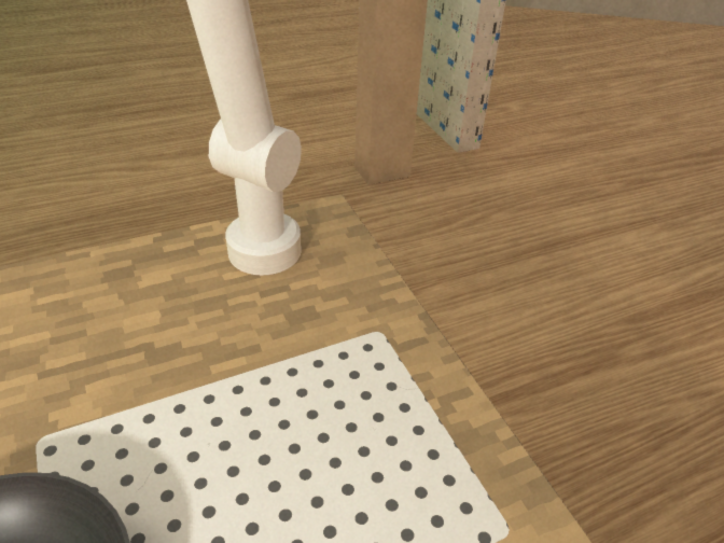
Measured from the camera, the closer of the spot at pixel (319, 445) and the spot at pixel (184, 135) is the spot at pixel (319, 445).
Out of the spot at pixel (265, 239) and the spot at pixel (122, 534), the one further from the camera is the spot at pixel (265, 239).
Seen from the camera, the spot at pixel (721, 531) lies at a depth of 1.121 metres.
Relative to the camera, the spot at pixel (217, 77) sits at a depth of 0.522 metres.
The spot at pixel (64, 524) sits 0.436 metres from the camera.
